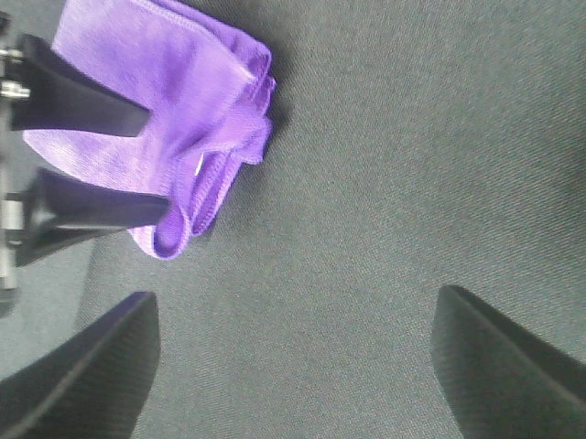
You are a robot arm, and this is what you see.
Question: how far away is point 215,170 from the camera in this shot
Answer: The distance between the camera and point 215,170 comes out to 29.9 cm.

Question: how far away is point 275,18 from the camera in this shot
Answer: The distance between the camera and point 275,18 comes out to 28.7 cm.

Question: how far away is point 421,321 from the camera in this shot
Answer: The distance between the camera and point 421,321 comes out to 29.0 cm.

